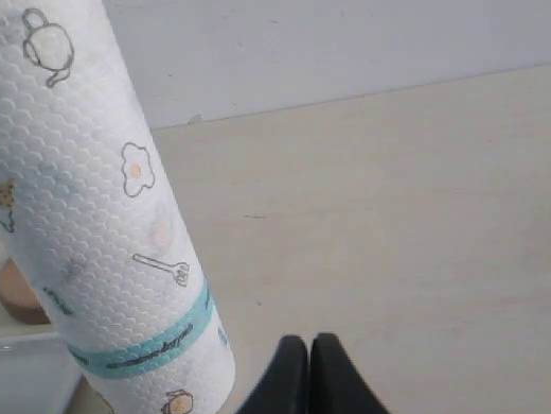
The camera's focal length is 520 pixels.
(1) What distance is the tray seen at x=17, y=394 from the robot's fingertips?
Solution: roughly 32.5 cm
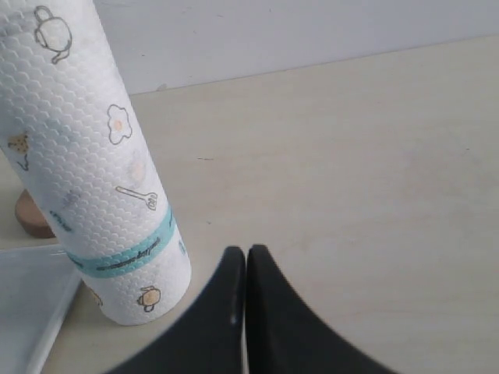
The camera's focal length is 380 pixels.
(2) What distance is the roll from the robot's fingertips?
Solution: roughly 15.0 cm
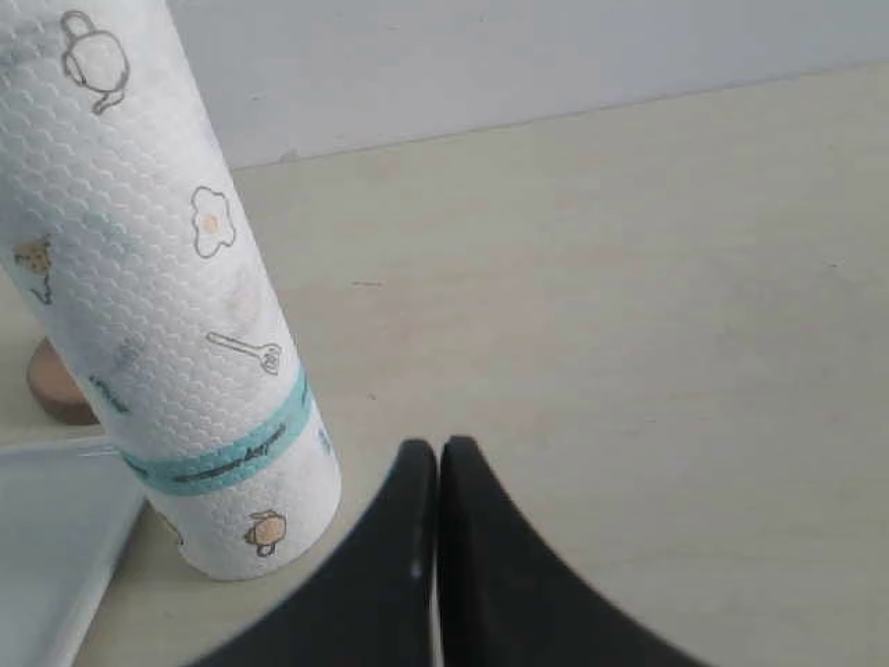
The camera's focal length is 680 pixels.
(3) What distance is the paper towel roll from the robot's fingertips?
Solution: roughly 14.9 cm
